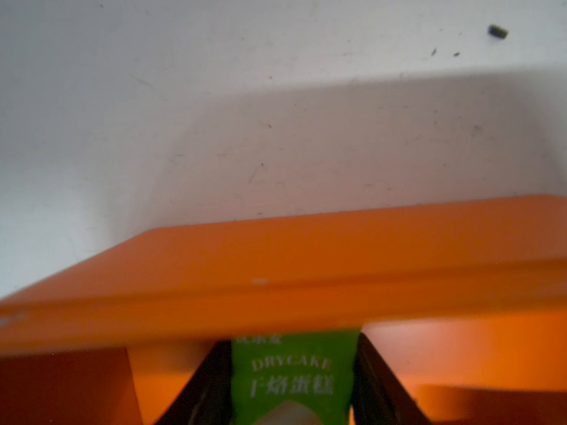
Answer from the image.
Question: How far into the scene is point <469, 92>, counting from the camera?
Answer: In this image, the depth of point <469, 92> is roughly 77 mm.

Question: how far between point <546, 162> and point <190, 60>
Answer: In the real scene, point <546, 162> and point <190, 60> are separated by 128 mm, point to point.

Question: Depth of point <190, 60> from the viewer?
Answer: The distance between the lens and point <190, 60> is 82 mm.

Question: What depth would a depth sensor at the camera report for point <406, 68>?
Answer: Point <406, 68> is at a depth of 77 mm.

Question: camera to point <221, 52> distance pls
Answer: From the lens, point <221, 52> is about 81 mm away.

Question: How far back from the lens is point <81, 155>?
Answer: Relative to the camera, point <81, 155> sits at a depth of 91 mm.

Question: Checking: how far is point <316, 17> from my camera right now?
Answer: The depth at point <316, 17> is 77 mm.

